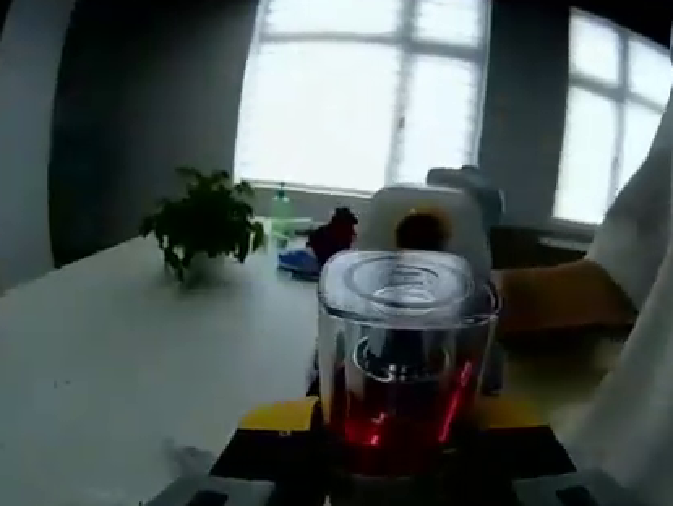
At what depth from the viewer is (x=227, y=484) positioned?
0.202 ft

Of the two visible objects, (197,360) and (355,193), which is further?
(355,193)

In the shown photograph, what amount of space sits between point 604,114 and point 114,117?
4.21m

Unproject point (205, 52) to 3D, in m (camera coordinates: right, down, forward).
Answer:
(-1.126, -1.572, 2.292)

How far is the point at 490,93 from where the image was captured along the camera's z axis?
207.4 cm

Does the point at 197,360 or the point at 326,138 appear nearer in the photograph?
the point at 197,360

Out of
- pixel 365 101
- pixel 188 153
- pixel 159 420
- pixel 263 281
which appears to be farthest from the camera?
pixel 188 153

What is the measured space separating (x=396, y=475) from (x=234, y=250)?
1050mm

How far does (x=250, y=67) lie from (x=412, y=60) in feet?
4.01

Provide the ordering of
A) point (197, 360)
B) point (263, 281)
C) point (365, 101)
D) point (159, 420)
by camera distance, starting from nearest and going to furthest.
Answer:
point (159, 420), point (197, 360), point (263, 281), point (365, 101)

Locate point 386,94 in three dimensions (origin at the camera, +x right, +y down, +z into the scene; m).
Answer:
(0.334, -1.137, 2.271)

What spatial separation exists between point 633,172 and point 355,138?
234.5 cm

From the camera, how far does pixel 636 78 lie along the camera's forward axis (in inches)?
69.65

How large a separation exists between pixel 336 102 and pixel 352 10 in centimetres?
76.5

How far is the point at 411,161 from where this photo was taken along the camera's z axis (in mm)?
2373

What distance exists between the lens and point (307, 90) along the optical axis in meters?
2.35

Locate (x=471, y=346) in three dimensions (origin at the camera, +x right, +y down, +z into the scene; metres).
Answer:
(0.031, 0.023, 0.075)

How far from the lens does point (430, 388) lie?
75 mm

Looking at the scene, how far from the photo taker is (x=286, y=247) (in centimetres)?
151.2

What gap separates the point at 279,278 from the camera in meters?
1.15

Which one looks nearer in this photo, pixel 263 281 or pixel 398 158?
pixel 263 281

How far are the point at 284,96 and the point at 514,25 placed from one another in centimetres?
183.8

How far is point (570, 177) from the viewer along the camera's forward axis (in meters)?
2.14
